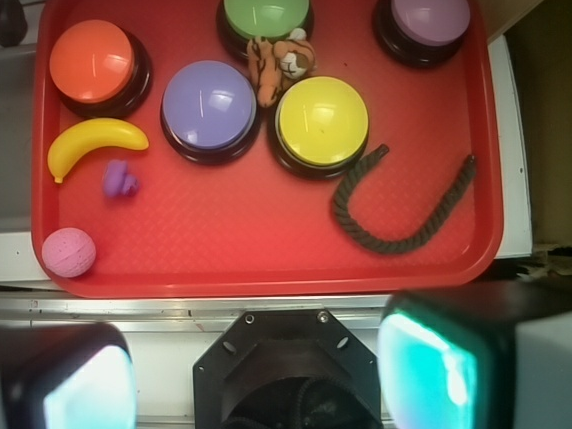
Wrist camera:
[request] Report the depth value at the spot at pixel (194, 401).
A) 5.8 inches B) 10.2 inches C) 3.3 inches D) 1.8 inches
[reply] B) 10.2 inches
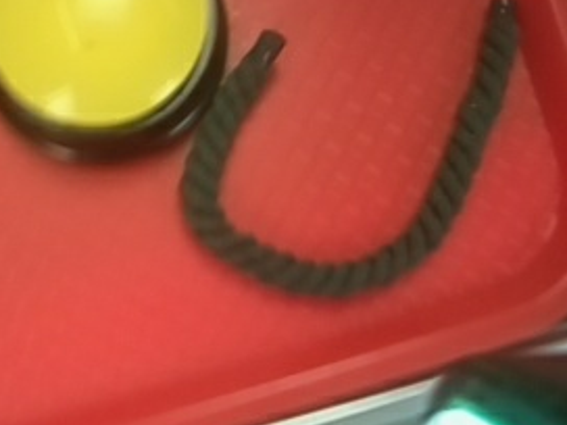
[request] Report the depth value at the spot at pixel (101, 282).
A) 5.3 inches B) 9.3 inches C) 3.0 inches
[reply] B) 9.3 inches
